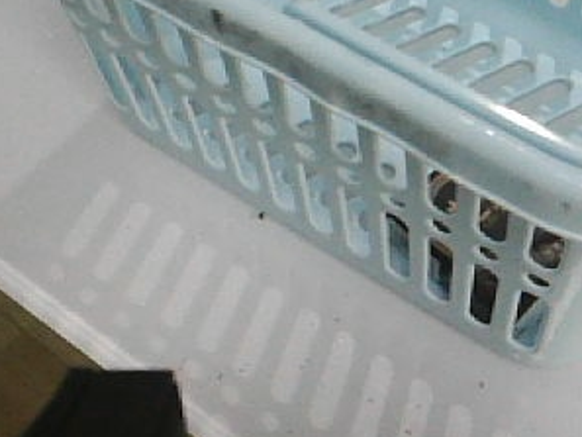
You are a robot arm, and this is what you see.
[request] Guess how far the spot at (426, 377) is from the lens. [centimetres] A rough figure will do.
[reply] Approx. 40 centimetres.
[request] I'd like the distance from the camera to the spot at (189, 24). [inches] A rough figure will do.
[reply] Approx. 11 inches.
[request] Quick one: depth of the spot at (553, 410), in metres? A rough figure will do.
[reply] Approx. 0.39 metres.
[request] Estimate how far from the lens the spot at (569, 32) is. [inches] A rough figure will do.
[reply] Approx. 18 inches.
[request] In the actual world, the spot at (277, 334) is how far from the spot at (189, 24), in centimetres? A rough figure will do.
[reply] Approx. 17 centimetres.
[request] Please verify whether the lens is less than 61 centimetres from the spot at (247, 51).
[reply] Yep.
